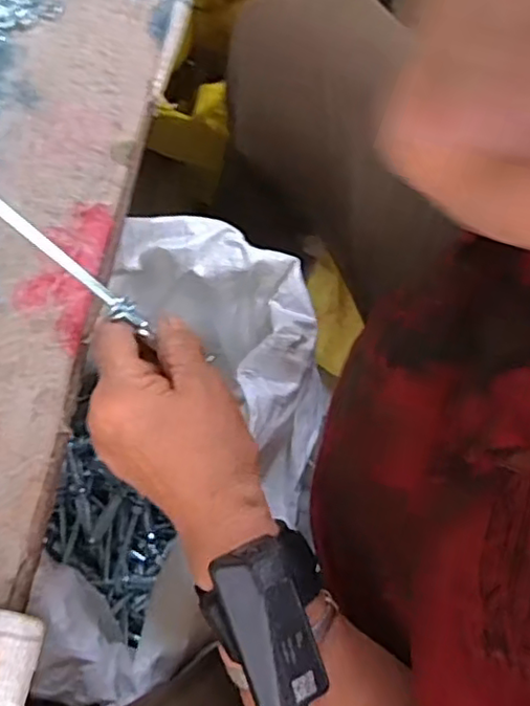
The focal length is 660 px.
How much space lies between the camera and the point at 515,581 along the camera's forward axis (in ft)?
0.757

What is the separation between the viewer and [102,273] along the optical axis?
1.254 feet

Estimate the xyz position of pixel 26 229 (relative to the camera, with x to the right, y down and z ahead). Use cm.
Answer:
(-12.2, -6.3, 33.2)

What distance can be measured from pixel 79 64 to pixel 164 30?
2.51 inches

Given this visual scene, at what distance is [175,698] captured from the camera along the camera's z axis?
0.350m

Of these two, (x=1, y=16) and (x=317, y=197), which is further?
(x=317, y=197)

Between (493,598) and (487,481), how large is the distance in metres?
0.046

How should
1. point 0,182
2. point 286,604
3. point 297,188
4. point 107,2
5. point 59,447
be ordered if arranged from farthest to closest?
point 297,188
point 107,2
point 0,182
point 59,447
point 286,604

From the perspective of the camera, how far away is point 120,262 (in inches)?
19.17

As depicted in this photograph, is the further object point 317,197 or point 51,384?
point 317,197

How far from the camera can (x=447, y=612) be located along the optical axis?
250mm

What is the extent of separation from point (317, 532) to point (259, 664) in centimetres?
14.1

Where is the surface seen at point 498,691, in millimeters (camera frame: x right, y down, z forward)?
(80, 116, 227)

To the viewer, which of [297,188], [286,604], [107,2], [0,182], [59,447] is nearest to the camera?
[286,604]

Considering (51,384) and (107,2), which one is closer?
(51,384)

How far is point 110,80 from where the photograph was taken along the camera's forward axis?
1.388 feet

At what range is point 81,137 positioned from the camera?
0.410 m

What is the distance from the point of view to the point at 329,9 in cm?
48.7

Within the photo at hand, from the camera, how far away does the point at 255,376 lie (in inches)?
19.40

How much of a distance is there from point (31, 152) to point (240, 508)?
258 millimetres

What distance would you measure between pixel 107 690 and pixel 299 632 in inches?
6.51

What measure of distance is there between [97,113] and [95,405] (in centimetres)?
20.0

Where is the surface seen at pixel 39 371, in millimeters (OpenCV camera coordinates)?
(-123, 10, 354)
